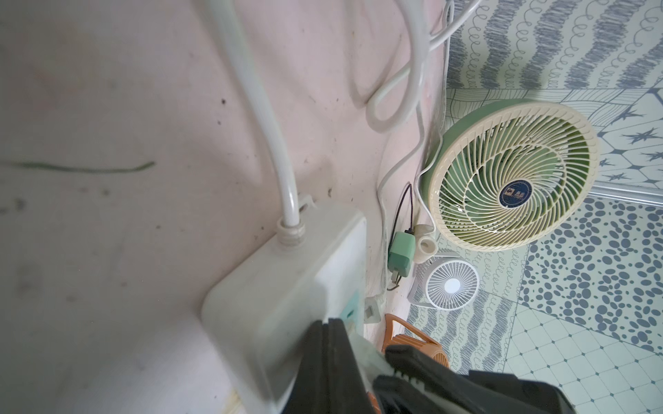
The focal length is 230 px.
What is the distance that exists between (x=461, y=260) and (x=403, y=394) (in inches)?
20.31

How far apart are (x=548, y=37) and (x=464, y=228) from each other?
26.9 centimetres

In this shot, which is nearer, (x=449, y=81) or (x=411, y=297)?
(x=449, y=81)

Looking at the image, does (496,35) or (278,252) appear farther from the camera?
(496,35)

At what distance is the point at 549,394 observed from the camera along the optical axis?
0.394 ft

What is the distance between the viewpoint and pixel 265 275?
8.4 centimetres

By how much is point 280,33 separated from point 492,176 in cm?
37.1

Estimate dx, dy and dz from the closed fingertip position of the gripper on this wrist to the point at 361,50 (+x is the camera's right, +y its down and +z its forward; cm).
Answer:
(1.7, -12.6, 2.8)

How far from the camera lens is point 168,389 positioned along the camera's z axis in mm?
75

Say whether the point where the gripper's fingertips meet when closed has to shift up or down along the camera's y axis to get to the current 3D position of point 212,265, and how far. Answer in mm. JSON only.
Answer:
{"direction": "up", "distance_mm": 30}

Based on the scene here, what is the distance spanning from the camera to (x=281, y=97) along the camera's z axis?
8.4cm

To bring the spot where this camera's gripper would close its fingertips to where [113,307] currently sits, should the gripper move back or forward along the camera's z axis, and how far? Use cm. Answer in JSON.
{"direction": "back", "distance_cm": 3.9}

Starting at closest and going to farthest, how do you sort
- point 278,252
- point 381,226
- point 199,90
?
point 199,90
point 278,252
point 381,226

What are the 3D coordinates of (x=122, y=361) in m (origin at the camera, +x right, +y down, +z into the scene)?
(-0.054, 0.039, 0.061)

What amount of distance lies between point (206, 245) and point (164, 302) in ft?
0.060

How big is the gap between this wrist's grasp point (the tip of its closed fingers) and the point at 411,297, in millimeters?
555

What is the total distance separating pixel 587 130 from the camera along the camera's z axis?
0.314 meters

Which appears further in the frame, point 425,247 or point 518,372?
point 518,372

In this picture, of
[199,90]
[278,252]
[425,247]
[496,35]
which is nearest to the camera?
[199,90]

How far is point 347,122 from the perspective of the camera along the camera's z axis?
132mm

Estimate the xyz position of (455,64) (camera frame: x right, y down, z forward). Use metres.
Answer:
(0.219, -0.221, 0.396)

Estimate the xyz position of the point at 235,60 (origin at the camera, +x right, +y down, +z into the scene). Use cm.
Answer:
(-2.4, -3.5, 6.1)

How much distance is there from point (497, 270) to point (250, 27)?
84.5 cm

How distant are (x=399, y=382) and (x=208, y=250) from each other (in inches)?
3.58

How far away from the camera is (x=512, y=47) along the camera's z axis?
334mm

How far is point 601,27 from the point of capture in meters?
0.277

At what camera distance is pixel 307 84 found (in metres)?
0.094
